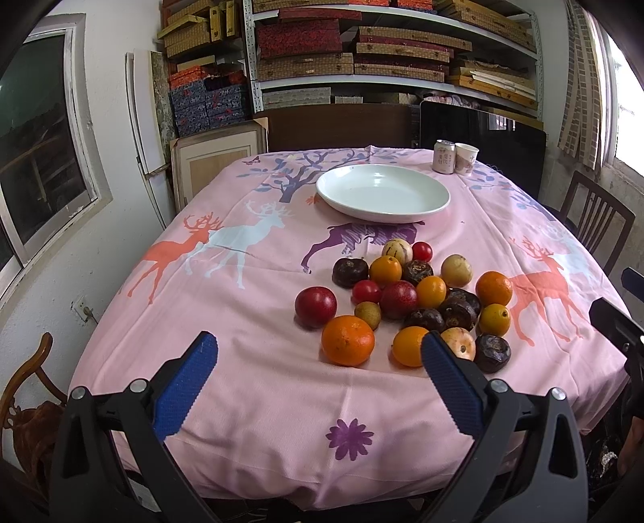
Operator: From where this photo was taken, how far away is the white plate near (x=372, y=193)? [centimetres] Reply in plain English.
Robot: The white plate near (x=372, y=193) appears at a camera distance of 47.7 centimetres.
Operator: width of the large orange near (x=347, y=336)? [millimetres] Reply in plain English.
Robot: A gripper closing on the large orange near (x=347, y=336) needs an opening of about 44 millimetres.
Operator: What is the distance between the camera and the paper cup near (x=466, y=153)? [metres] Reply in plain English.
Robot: The distance from the camera to the paper cup near (x=466, y=153) is 0.540 metres.
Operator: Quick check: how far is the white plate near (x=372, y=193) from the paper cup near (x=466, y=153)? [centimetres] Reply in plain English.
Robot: In the real scene, the white plate near (x=372, y=193) and the paper cup near (x=466, y=153) are separated by 34.2 centimetres, point to point.
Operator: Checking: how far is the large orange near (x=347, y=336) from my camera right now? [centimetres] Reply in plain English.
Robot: The depth of the large orange near (x=347, y=336) is 19.2 centimetres.
